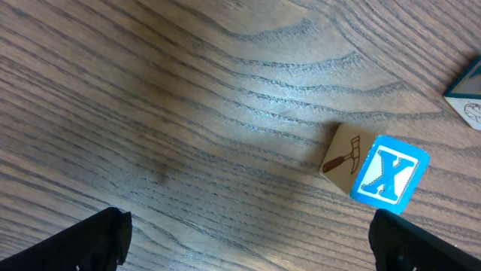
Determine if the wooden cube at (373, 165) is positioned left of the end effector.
no

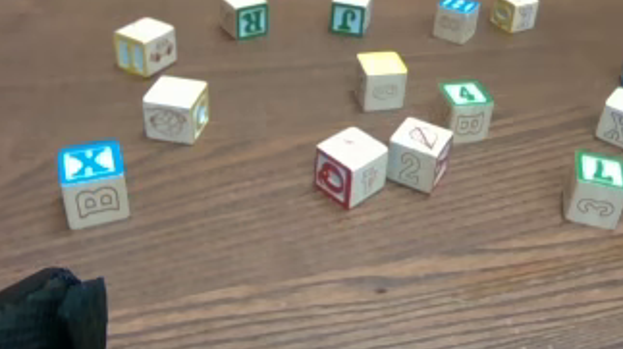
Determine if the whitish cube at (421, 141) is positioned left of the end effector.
no

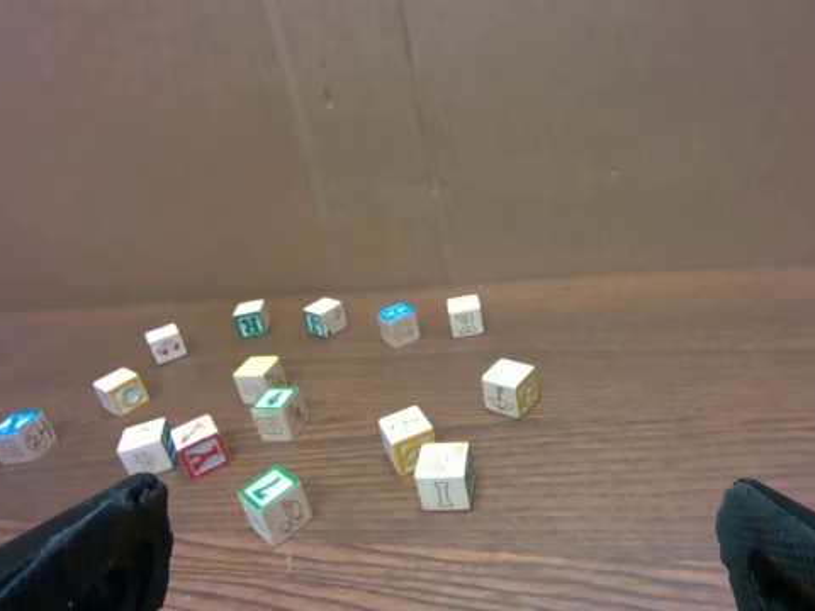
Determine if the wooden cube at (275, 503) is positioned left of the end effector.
yes

